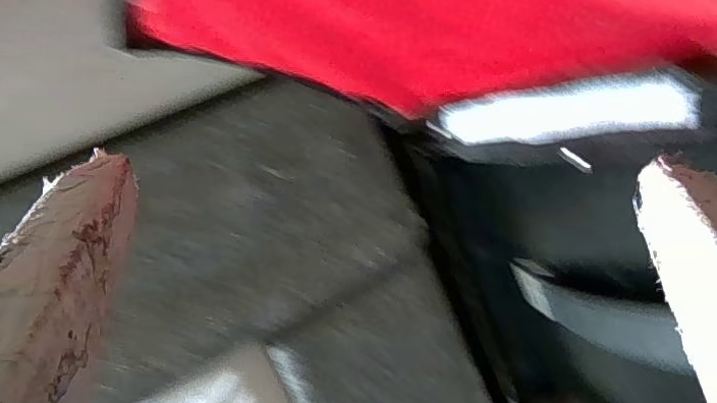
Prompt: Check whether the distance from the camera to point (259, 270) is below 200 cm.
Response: Yes

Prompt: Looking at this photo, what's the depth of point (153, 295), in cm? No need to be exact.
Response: About 69 cm

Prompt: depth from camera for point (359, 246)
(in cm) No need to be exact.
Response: About 74 cm

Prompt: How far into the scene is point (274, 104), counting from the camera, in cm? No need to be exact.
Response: About 73 cm

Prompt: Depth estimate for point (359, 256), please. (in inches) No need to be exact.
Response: About 29 in

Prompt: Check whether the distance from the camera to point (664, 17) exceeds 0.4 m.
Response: No

